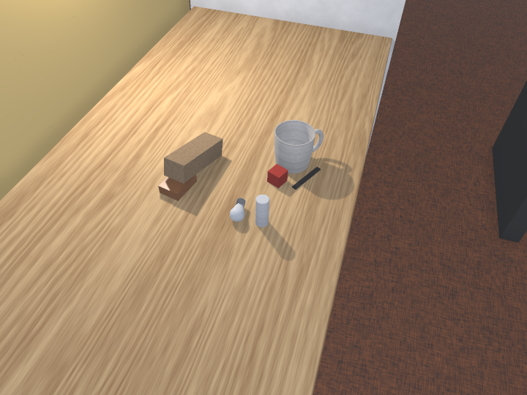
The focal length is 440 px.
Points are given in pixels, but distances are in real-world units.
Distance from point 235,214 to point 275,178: 12.2 centimeters
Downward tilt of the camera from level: 46 degrees
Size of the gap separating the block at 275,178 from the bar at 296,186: 1.9 centimeters
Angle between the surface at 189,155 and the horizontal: 12 degrees
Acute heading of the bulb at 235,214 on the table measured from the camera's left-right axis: 79 degrees
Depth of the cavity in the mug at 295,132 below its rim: 7.6 centimeters
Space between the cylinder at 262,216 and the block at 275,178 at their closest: 8.4 centimeters
